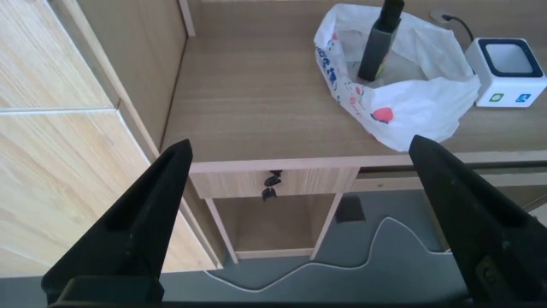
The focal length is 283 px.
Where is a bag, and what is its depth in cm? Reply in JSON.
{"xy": [402, 94], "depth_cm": 37.1}
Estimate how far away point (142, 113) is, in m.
0.38
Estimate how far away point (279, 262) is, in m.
1.02
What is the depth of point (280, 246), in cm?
92.3
